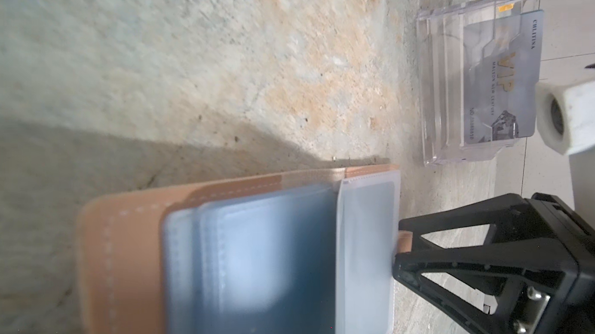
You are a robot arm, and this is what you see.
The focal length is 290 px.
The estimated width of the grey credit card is 5 cm.
